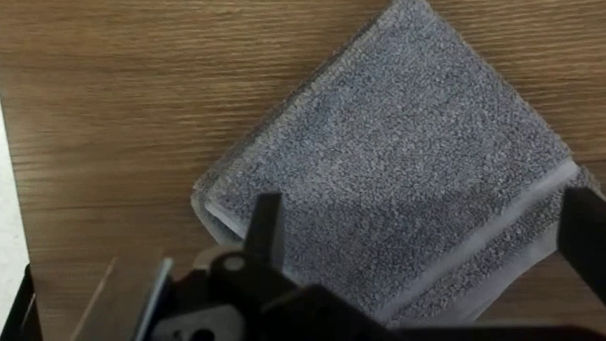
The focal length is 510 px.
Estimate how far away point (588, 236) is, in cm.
14.7
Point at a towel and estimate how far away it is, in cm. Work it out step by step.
Location: (419, 168)
Endpoints: (296, 90), (492, 300)
Apparent span = √((492 - 296)² + (300 - 90)²) = 287 px
True span ≈ 18.4 cm
Depth = focal length × true span / apparent span = 510 × 18.4 / 287 = 32.7 cm
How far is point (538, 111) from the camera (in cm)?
31.1
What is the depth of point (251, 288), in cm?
10.9
